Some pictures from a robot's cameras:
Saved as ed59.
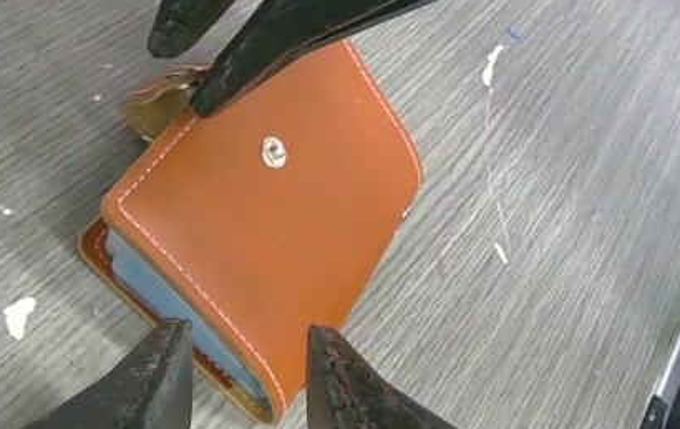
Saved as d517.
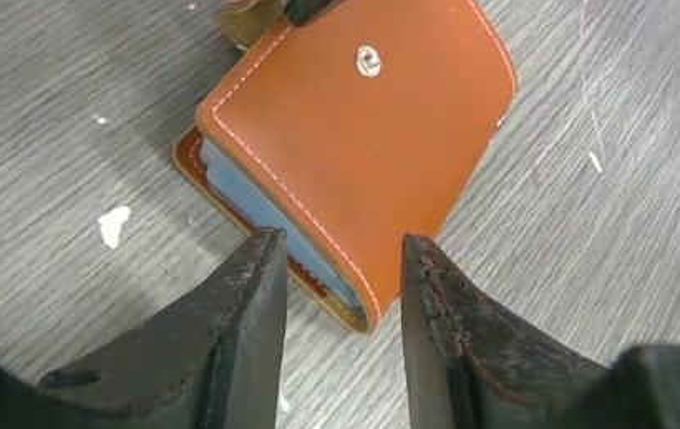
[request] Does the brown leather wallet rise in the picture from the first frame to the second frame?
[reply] yes
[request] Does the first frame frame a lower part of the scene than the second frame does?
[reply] no
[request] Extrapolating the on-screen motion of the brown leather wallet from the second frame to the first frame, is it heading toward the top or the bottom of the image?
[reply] the bottom
